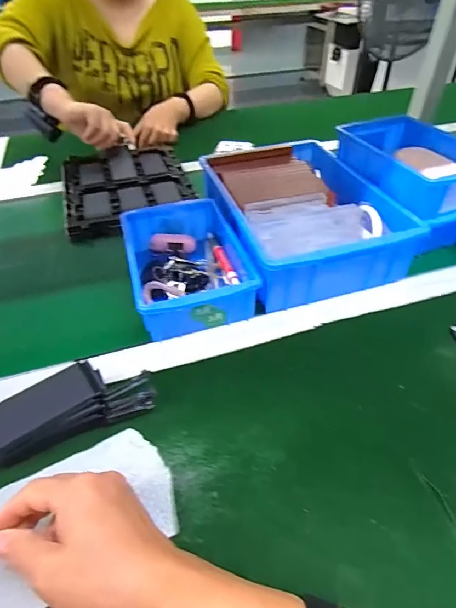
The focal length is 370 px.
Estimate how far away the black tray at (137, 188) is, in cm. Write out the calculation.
Opposite edges: (64, 211), (192, 186)
True size ≈ 23.0 cm
Size in pixels = √((192 - 64)² + (211 - 186)²) = 130 px
Depth = focal length × true size / size in pixels = 370 × 23.0 / 130 = 65.5 cm
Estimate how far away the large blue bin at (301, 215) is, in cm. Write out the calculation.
Opposite edges: (201, 158), (426, 236)
True size ≈ 33.4 cm
Size in pixels = √((426 - 201)² + (236 - 158)²) = 238 px
Depth = focal length × true size / size in pixels = 370 × 33.4 / 238 = 51.9 cm
